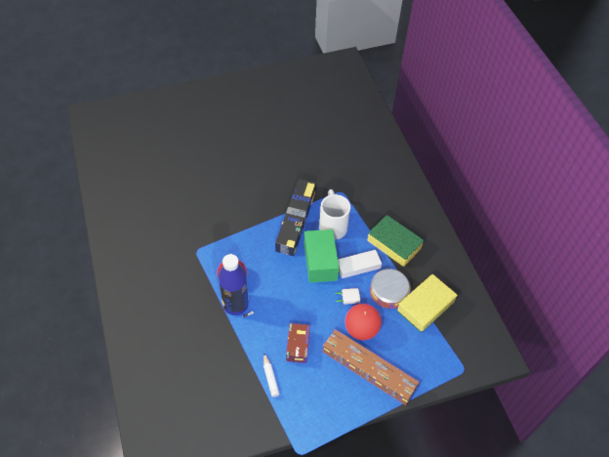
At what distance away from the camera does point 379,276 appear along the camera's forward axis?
148.7 centimetres

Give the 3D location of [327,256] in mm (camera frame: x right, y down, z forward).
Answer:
(51, 61, 1488)

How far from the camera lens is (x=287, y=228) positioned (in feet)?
5.082

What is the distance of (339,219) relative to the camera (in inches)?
59.61

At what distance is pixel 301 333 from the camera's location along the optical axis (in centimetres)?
140.6

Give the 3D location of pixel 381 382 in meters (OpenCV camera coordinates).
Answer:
(0.153, 0.307, 1.350)

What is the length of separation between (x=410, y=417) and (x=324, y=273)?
70.3 centimetres

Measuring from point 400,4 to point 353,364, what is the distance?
1804 millimetres

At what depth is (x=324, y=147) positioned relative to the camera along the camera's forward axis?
174.3cm

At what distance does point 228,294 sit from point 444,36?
0.914 m

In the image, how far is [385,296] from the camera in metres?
1.460

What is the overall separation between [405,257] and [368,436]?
668 millimetres

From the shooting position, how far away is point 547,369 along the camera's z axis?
168.3 cm

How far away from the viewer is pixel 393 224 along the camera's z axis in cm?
157.0

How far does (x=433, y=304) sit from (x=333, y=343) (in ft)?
0.775

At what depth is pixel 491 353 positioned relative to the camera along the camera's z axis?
143.1cm

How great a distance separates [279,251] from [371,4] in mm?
1487

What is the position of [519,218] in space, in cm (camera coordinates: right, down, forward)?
(51.6, -2.5, 163.2)
